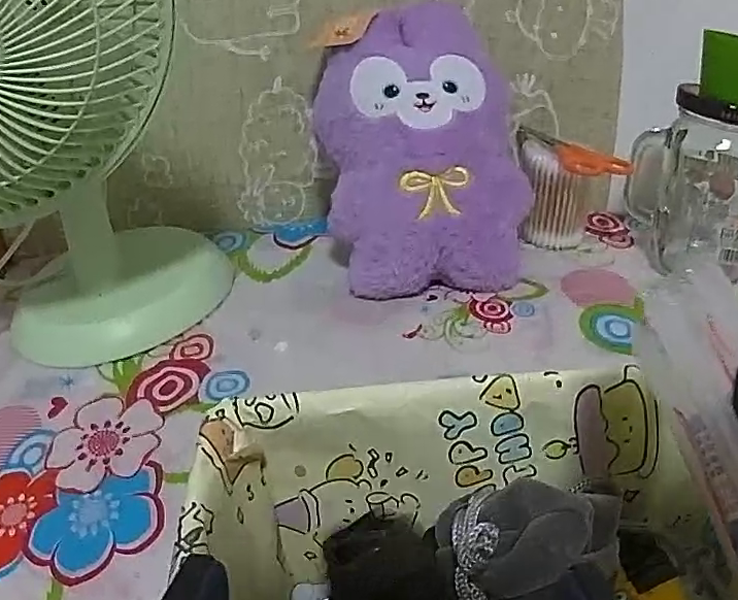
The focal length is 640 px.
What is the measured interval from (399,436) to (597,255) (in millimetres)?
337

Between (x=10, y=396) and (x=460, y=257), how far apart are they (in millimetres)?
306

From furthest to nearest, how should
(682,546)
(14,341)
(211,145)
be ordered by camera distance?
1. (211,145)
2. (14,341)
3. (682,546)

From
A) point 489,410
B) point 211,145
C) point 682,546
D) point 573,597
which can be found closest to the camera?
point 573,597

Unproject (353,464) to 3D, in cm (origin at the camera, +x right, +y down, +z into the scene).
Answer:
(-0.5, 5.1, 19.4)

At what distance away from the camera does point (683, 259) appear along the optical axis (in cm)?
42.7

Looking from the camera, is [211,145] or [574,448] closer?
[574,448]

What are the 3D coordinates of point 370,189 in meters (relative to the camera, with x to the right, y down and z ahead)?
(0.001, -0.072, 0.408)

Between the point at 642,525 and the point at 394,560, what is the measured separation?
112 millimetres

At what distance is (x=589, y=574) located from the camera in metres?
0.098

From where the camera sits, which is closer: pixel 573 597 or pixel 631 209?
pixel 573 597

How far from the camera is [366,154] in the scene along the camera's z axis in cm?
41.1

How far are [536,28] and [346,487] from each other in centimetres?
42.2

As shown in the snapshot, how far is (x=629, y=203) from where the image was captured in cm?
47.1

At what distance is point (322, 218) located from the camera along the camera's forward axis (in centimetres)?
54.7

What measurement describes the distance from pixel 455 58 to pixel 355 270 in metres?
0.168

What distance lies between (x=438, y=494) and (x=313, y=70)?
0.385m

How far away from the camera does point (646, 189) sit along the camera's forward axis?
443 millimetres

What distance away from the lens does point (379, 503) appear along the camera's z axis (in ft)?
0.660

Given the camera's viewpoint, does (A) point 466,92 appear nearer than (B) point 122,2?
No

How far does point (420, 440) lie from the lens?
191 mm

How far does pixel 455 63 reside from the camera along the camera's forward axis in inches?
16.63

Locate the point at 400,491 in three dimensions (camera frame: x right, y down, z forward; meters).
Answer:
(0.010, 0.062, 0.199)
